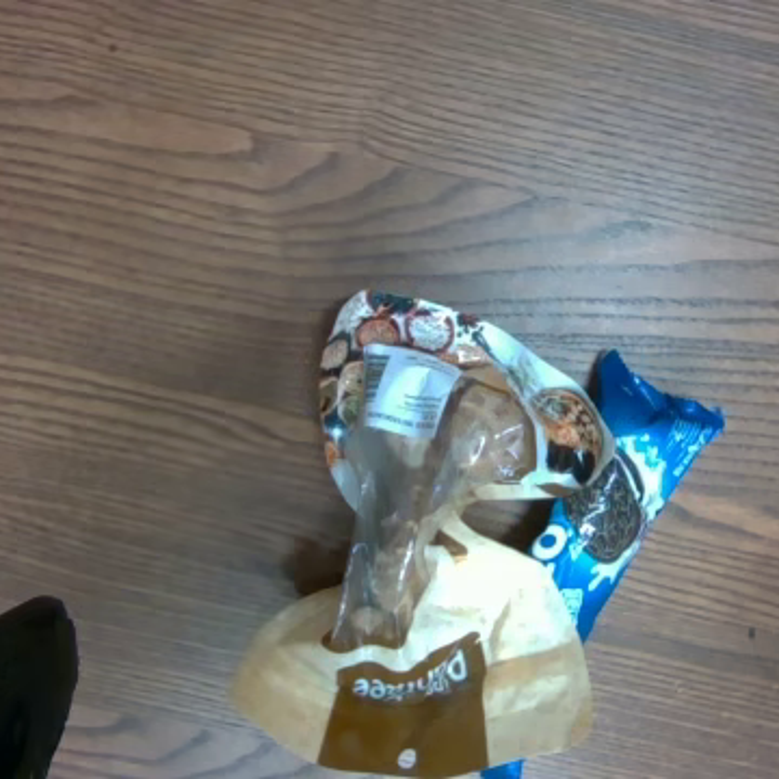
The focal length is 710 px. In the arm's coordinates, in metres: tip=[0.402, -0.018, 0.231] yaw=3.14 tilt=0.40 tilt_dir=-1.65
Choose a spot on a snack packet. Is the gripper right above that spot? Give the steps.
Snack packet: pixel (412, 678)
Going straight down, the gripper lands at: (418, 449)
Offset right in the image ≈ -0.002 m
Offset up in the image ≈ -0.097 m
Image right, in the arm's axes = (cos(yaw), sin(yaw)) = (cos(3.14), sin(3.14)) = (-1.000, 0.002)
Image up, in the arm's axes = (-sin(yaw), cos(yaw)) = (-0.002, -1.000)
Move = offset right × image right + offset up × image up = -0.002 × (-1.000, 0.002) + (-0.097) × (-0.002, -1.000) = (0.002, 0.097) m
Target = tip + move = (0.402, -0.018) + (0.002, 0.097) = (0.404, 0.079) m
Distance to move = √(0.002² + 0.097²) = 0.097 m
Lined up (within 0.02 m)? 0.097 ≥ 0.02, so no
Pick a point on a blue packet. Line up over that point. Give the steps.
Blue packet: pixel (665, 425)
Going straight down, the gripper lands at: (418, 449)
Offset right in the image ≈ 0.105 m
Offset up in the image ≈ 0.008 m
Image right, in the arm's axes = (cos(yaw), sin(yaw)) = (cos(3.14), sin(3.14)) = (-1.000, 0.002)
Image up, in the arm's axes = (-sin(yaw), cos(yaw)) = (-0.002, -1.000)
Move = offset right × image right + offset up × image up = 0.105 × (-1.000, 0.002) + 0.008 × (-0.002, -1.000) = (-0.105, -0.008) m
Target = tip + move = (0.402, -0.018) + (-0.105, -0.008) = (0.297, -0.026) m
Distance to move = √((-0.105)² + (-0.008)²) = 0.105 m
Lined up to begin with (within 0.02 m)? 0.105 ≥ 0.02, so no
